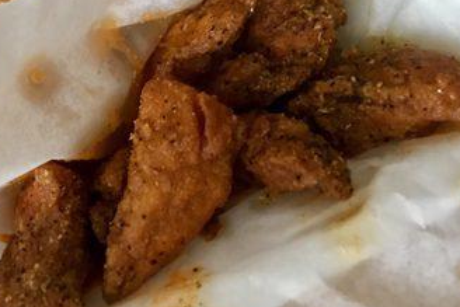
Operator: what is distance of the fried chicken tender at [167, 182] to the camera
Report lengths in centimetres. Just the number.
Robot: 42.2
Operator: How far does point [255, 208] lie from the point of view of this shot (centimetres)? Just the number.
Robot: 44.4
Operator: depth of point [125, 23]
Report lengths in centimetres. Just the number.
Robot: 45.9
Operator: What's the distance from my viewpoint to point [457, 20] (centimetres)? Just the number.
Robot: 45.3
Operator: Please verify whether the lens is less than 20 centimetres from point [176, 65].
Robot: No.
